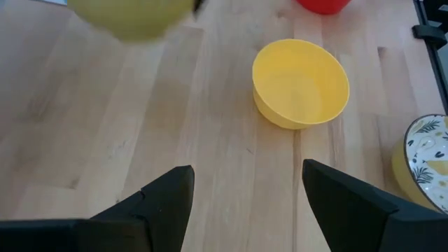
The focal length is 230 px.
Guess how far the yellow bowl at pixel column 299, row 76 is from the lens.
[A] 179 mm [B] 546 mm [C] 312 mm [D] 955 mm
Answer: C
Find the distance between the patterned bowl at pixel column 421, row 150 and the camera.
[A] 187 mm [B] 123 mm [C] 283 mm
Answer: C
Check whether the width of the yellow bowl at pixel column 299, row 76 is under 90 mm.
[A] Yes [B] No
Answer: B
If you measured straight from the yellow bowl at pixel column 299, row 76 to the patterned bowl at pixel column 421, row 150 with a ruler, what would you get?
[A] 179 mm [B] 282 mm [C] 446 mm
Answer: A
